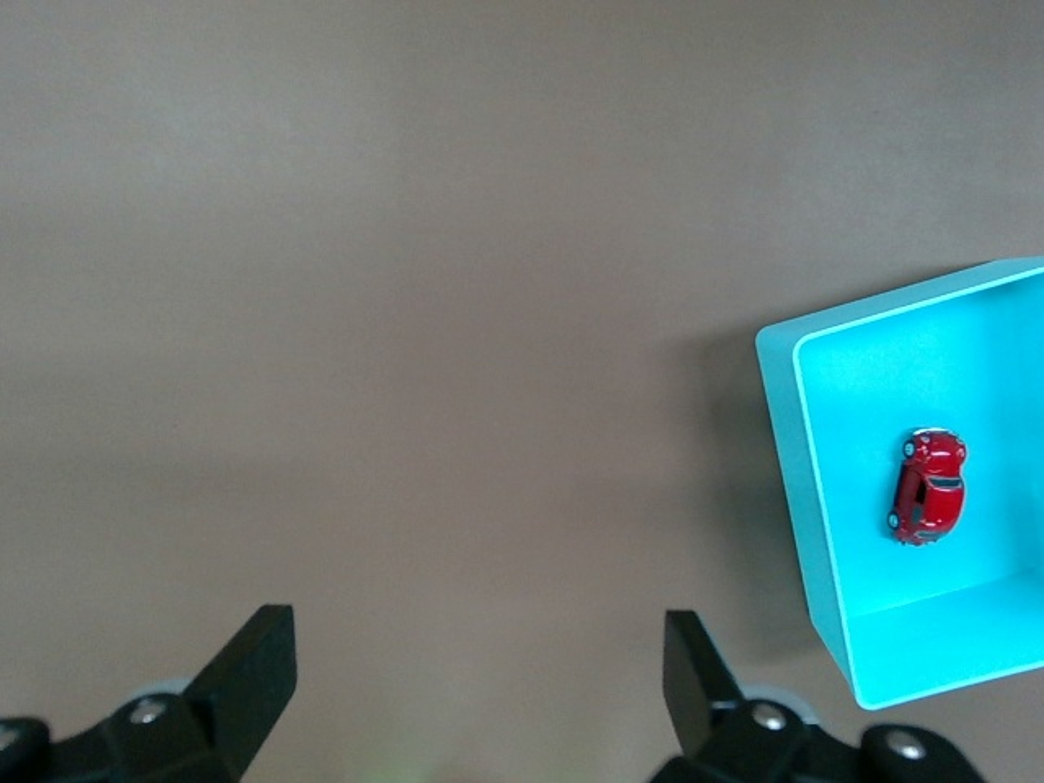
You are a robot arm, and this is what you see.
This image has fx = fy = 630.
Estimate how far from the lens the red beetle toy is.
539 mm
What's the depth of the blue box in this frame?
510 mm
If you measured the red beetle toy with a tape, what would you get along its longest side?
106 mm
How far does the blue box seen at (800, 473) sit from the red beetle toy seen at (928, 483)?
128 mm
